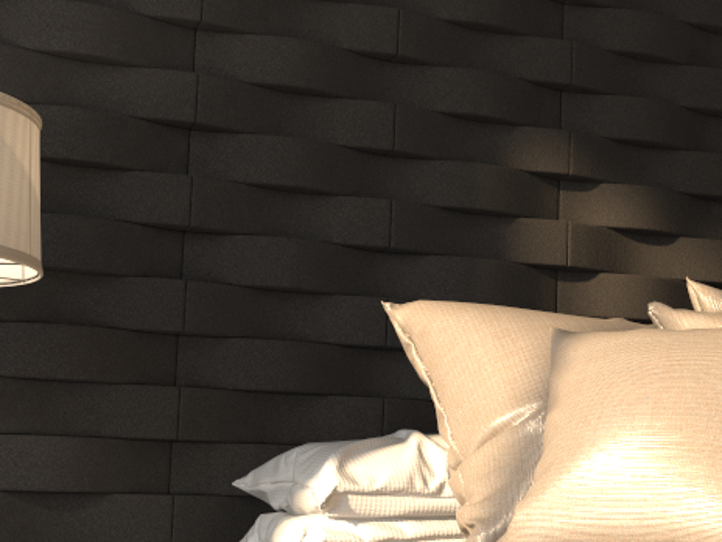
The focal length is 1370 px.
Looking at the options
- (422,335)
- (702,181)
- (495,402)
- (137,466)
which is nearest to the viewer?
(495,402)

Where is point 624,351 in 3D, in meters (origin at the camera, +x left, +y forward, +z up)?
(-0.37, 1.92, -0.11)

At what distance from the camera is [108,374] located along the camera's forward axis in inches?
101

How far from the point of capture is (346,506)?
2195mm

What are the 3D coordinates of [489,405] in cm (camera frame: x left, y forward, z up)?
(-20, 214, -21)

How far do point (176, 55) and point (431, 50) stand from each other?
1.71 feet

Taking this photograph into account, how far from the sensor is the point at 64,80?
2.63m

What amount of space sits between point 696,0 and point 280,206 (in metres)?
1.11

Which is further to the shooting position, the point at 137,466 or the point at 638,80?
the point at 638,80

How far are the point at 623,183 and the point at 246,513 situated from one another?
1092 millimetres

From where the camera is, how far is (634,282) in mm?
2932

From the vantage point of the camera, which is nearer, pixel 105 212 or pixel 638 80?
pixel 105 212

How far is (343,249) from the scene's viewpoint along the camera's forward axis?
9.02ft

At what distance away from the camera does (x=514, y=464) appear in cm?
203

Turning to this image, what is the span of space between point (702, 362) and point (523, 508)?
32cm

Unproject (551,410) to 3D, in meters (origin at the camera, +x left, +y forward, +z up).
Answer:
(-0.28, 1.96, -0.20)

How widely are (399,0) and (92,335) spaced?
37.1 inches

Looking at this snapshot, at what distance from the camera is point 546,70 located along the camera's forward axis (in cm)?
294

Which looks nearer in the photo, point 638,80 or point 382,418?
point 382,418

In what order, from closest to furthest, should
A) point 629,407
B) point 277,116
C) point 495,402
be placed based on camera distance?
point 629,407, point 495,402, point 277,116

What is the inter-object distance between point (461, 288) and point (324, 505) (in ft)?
2.51

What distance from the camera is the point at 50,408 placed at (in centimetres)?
254

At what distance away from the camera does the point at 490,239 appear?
9.42 feet
